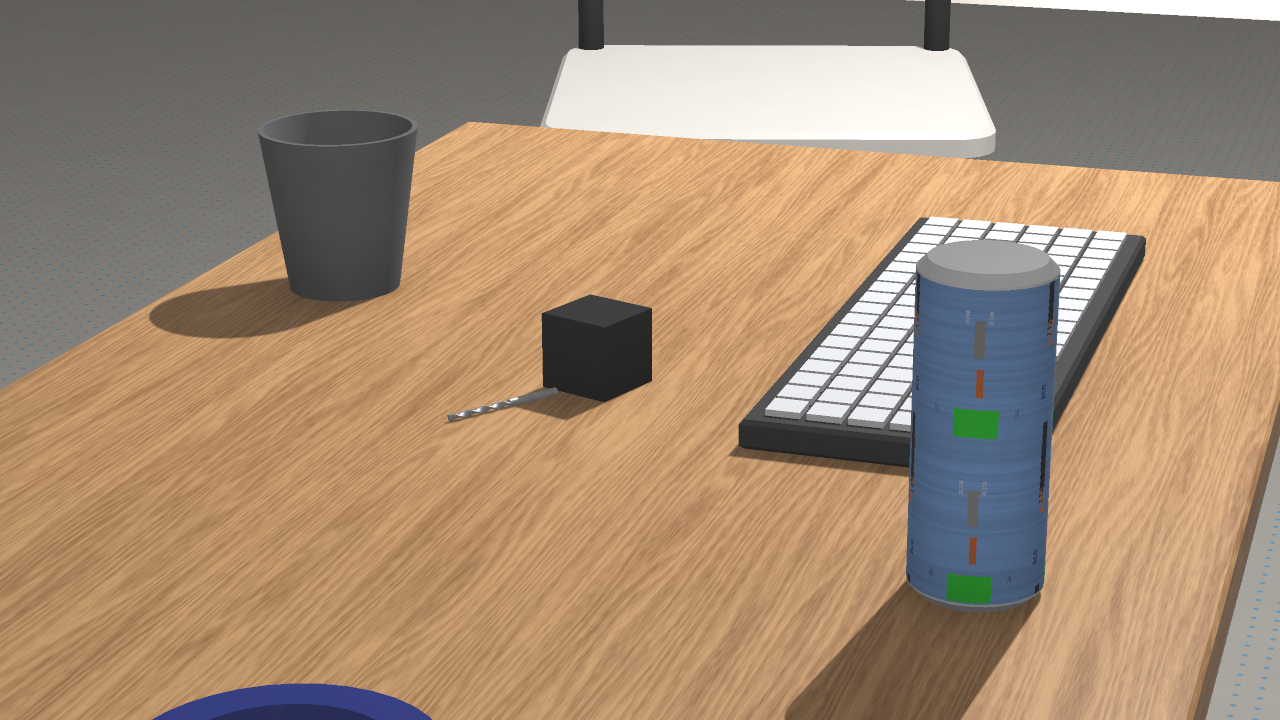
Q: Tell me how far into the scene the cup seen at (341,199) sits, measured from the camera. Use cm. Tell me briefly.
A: About 128.3 cm from the camera.
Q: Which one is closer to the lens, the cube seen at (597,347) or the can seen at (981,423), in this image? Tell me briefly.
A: The can is the nearer one.
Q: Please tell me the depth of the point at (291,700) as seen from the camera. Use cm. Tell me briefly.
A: Depth: 81.2 cm.
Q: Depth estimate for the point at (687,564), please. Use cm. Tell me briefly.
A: 97.6 cm, roughly.
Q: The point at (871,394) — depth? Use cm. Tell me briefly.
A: Maybe 111.5 cm.
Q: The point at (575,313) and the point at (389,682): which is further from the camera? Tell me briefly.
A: Farther: the point at (575,313)
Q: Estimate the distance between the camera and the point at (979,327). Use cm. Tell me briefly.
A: Estimated at 89.2 cm.
